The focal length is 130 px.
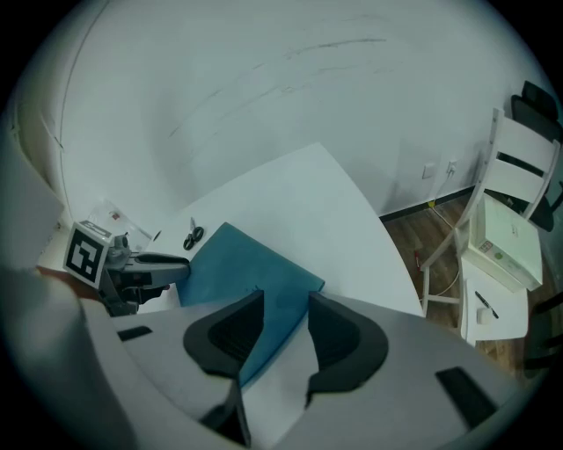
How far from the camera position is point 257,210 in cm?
24.7

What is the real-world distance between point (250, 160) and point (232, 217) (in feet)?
1.398

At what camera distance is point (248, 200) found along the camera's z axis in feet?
0.937

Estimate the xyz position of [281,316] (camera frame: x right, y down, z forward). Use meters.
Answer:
(-0.002, 0.090, 0.116)

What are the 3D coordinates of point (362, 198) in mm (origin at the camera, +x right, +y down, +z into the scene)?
(107, -37, 162)

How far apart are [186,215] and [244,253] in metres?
0.422

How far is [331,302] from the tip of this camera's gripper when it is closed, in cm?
4.8

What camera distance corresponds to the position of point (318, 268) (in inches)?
5.20

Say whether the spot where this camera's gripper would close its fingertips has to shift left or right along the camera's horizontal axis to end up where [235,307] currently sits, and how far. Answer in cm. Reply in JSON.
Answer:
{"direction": "left", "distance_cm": 2.3}

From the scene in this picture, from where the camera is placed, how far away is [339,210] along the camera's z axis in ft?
0.545

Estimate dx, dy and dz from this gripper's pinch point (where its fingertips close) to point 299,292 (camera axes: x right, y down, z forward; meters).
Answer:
(0.023, 0.011, 0.013)

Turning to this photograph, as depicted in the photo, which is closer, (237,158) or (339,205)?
(339,205)

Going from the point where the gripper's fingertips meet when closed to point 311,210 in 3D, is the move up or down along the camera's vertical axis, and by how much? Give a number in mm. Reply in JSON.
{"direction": "up", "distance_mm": 75}

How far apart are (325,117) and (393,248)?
1.878 feet

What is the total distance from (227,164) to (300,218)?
0.578 meters

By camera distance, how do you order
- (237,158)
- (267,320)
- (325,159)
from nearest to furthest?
1. (267,320)
2. (325,159)
3. (237,158)

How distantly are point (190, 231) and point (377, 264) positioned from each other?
1.371 ft

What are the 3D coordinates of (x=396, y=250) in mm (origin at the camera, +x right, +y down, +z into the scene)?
(111, 24, 106)

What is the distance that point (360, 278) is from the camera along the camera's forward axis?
10.8cm

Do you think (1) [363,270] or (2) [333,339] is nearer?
(2) [333,339]

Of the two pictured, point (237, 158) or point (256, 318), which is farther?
point (237, 158)

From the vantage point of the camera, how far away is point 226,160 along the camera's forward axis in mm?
575

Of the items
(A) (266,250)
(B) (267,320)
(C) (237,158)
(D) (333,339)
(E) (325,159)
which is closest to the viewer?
(D) (333,339)

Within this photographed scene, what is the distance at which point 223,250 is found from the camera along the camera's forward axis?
189mm

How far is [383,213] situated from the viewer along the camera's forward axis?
0.795 m

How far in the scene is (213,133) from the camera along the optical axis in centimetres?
47.9

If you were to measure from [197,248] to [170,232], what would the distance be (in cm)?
30.5
